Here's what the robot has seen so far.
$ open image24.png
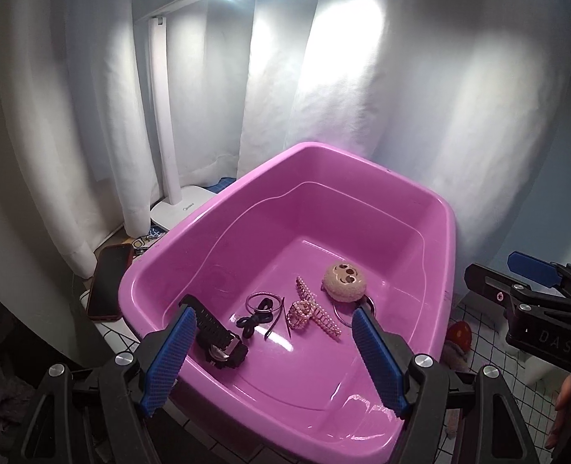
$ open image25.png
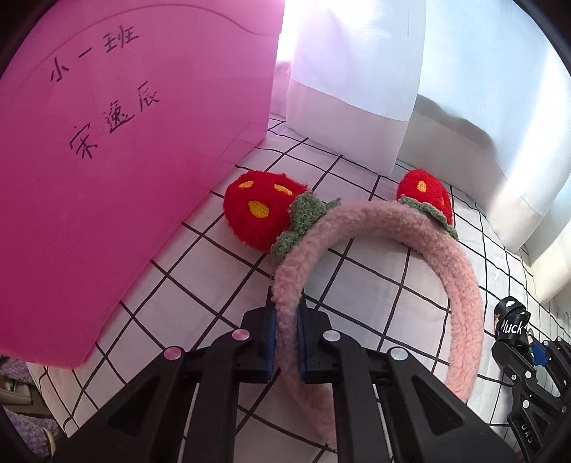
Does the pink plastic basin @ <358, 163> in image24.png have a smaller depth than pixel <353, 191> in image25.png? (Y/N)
N
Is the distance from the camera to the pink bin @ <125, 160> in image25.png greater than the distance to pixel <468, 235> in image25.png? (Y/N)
N
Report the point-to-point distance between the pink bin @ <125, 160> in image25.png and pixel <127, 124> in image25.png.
1.7 cm
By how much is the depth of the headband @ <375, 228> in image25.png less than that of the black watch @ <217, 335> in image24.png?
12.7 cm
